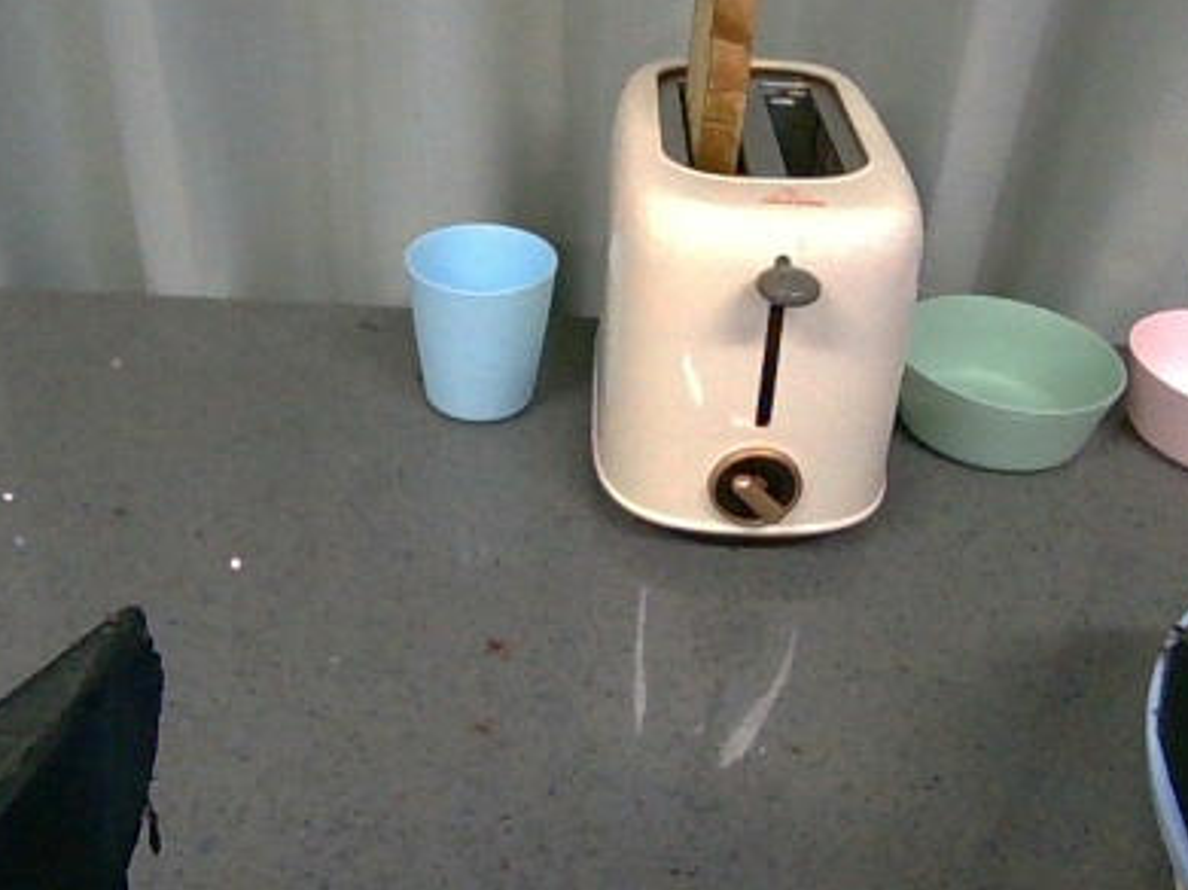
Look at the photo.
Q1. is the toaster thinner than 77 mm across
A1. No.

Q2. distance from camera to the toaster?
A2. Roughly 466 mm.

